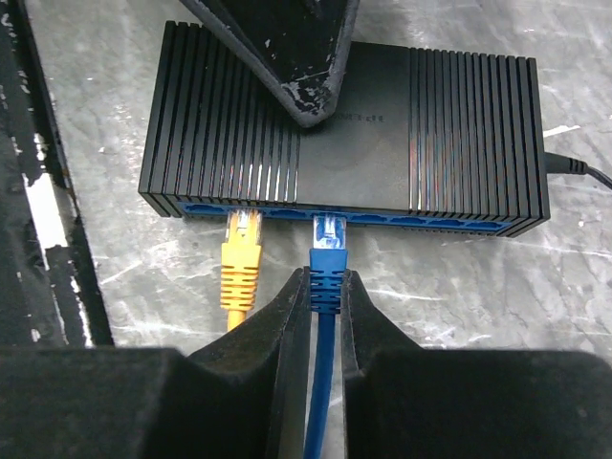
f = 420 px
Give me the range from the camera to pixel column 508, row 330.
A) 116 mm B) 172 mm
B
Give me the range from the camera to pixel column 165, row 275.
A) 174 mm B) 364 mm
A
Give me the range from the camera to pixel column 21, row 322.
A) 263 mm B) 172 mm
B
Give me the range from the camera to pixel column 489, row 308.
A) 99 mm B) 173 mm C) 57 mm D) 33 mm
B
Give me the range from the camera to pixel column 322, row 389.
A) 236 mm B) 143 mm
B
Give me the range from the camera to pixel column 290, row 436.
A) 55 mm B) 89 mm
B
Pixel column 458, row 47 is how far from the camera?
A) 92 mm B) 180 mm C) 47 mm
B
